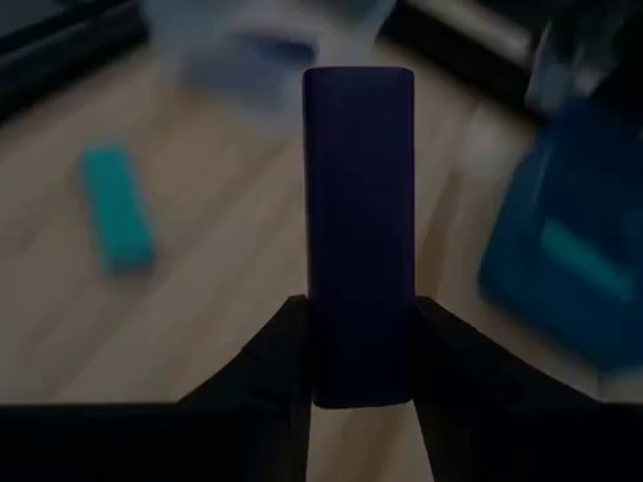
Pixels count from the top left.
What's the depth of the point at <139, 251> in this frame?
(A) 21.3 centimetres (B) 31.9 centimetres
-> (A) 21.3 centimetres
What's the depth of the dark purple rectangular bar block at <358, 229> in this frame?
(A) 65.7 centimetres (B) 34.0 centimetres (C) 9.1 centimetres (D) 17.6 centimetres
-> (C) 9.1 centimetres
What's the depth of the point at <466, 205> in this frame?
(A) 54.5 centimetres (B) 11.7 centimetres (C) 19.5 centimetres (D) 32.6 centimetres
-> (D) 32.6 centimetres
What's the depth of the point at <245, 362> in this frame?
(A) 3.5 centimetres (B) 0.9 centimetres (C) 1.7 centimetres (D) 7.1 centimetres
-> (D) 7.1 centimetres
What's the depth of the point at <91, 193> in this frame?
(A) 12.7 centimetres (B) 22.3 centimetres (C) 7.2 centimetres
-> (B) 22.3 centimetres
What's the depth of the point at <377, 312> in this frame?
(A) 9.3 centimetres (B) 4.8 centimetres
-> (A) 9.3 centimetres
